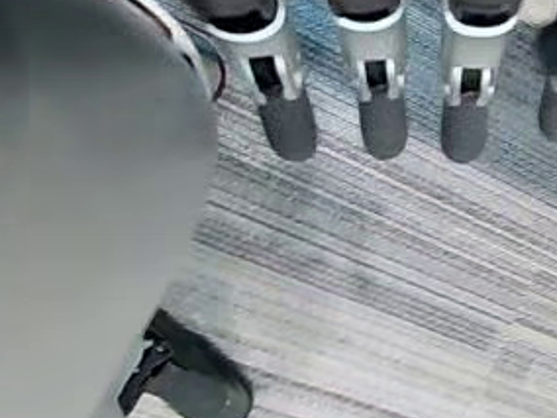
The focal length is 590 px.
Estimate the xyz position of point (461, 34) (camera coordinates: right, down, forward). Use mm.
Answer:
(43, -42, 136)

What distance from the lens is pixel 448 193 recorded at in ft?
1.880

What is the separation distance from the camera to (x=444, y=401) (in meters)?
0.616

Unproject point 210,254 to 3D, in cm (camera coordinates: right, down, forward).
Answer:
(-6.0, 4.3, 59.5)

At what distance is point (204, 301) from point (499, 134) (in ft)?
1.084

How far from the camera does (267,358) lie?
0.612m

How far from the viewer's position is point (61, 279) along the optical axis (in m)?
0.127

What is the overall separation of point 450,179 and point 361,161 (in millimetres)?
90

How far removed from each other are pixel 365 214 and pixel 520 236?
0.541 ft

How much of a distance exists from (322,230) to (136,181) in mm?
452

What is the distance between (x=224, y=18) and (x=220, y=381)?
50.6 cm

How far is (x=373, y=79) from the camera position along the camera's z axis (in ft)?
0.540

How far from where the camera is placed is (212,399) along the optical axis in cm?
59.2

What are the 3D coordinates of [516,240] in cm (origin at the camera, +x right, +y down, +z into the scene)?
(24.4, 3.3, 57.9)

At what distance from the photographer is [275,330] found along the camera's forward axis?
606 mm

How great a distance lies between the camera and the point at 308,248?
589mm

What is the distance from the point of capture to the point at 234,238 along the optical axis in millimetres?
591

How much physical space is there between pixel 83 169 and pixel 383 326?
0.511 meters
